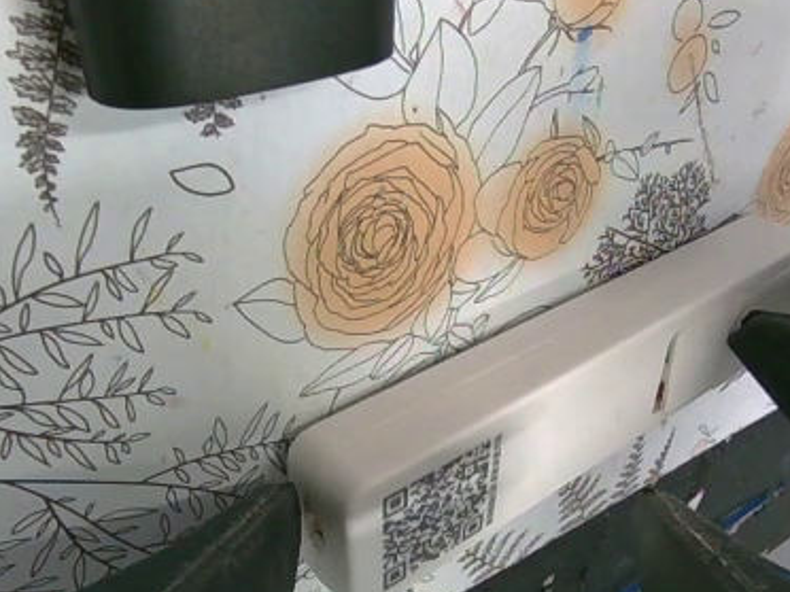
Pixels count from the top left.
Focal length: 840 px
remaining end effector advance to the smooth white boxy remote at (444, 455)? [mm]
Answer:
7 millimeters forward.
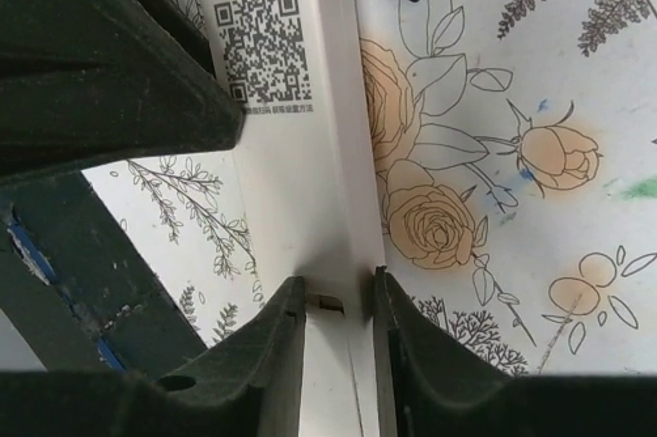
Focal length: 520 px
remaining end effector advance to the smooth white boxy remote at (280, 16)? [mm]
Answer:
32 millimeters forward.
